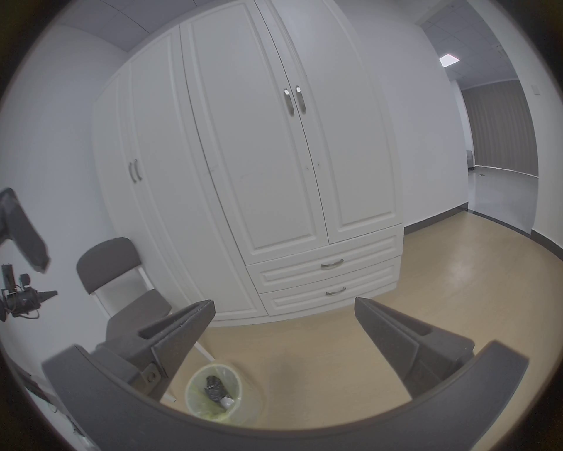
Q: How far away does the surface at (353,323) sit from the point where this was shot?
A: About 0.68 metres
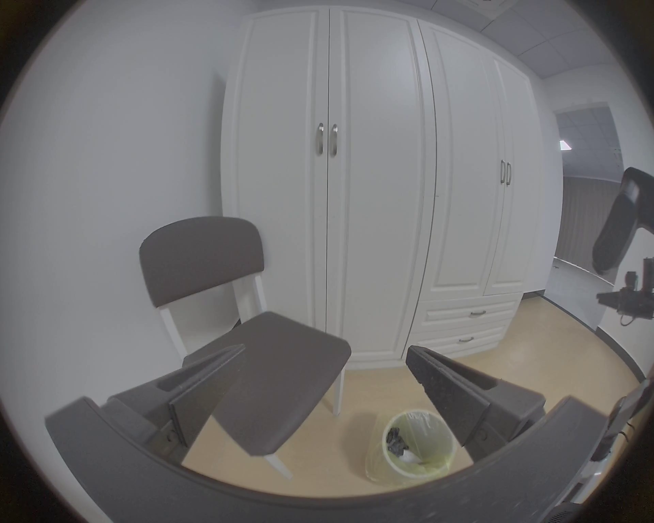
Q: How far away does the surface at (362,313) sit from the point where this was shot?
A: About 0.73 metres
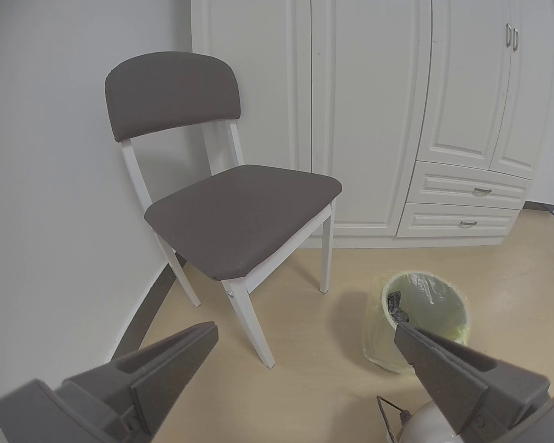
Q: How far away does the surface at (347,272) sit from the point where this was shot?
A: About 0.77 metres
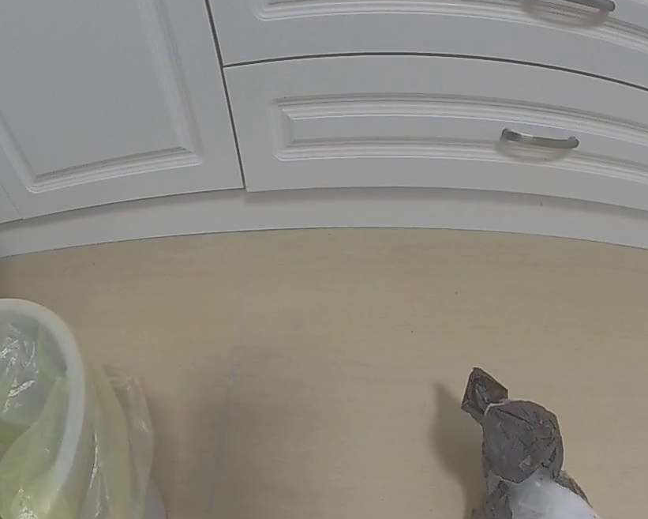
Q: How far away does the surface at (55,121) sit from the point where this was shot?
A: About 0.51 metres
